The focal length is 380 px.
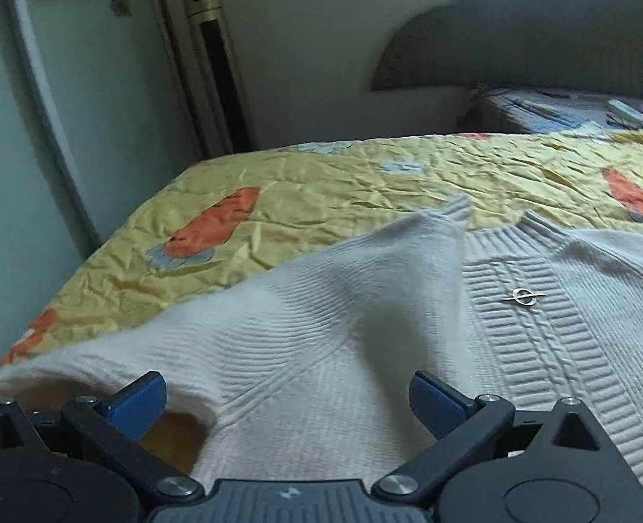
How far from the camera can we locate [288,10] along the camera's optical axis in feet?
3.82

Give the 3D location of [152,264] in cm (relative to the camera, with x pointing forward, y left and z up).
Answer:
(38.1, 18.2, -0.2)

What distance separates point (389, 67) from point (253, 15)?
53.8cm

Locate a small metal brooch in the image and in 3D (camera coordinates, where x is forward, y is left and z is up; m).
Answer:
(523,296), at (0.261, -0.157, -0.024)

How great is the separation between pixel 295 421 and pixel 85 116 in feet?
3.16

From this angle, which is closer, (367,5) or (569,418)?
(569,418)

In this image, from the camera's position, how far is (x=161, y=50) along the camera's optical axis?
45.71 inches

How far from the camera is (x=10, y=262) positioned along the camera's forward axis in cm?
57.9

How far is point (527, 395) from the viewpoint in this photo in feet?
0.63

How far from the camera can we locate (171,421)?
0.672ft

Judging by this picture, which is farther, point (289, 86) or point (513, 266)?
point (289, 86)

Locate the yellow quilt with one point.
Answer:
(343,186)

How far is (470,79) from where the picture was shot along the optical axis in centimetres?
123.8

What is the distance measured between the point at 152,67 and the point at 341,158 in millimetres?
953

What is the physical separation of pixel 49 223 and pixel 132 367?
0.76m

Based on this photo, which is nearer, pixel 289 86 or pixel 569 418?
pixel 569 418

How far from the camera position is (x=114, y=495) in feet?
0.16

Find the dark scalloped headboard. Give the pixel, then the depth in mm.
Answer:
(545, 40), 1095 mm

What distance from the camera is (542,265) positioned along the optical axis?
0.951 ft

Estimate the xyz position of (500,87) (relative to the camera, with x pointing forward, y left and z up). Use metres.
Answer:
(1.174, -0.669, 0.644)
